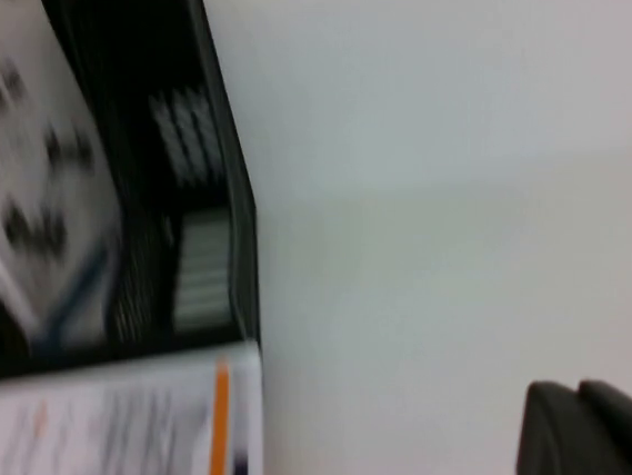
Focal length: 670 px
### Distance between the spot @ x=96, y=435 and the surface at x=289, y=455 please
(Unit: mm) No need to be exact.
123mm

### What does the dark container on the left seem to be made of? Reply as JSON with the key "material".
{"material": "plastic"}

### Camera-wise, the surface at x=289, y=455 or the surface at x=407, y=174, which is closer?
the surface at x=289, y=455

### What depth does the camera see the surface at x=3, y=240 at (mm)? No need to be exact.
450mm

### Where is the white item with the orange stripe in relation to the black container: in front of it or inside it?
In front of it

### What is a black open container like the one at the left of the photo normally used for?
It is normally used for holding and storing items.

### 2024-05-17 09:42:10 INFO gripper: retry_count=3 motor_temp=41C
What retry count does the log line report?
The log line reports a retry count of 3.

